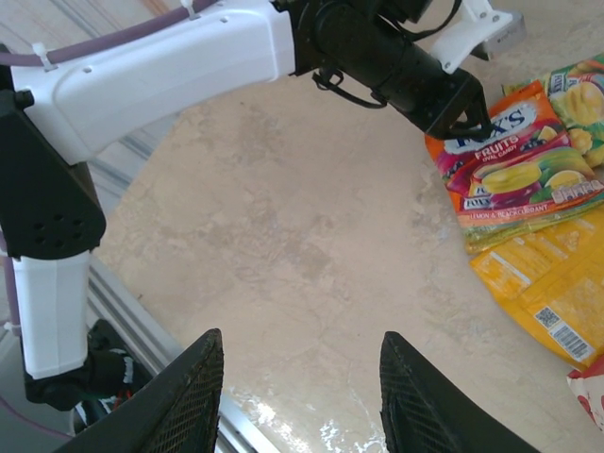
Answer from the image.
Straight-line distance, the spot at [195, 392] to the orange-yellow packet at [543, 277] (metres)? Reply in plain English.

Measured point to point, the spot at [195, 392] and the orange-yellow packet at [543, 277] are 0.371m apart.

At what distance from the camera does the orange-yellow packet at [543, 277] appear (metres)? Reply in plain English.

The orange-yellow packet at [543, 277] is at a depth of 0.348m.

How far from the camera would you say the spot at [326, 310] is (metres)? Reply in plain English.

The estimated depth of the spot at [326, 310] from the camera is 0.445m.

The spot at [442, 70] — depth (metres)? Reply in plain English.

The camera is separated from the spot at [442, 70] by 0.351m.

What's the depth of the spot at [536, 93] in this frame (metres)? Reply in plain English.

Looking through the camera, the spot at [536, 93] is about 0.402m away.

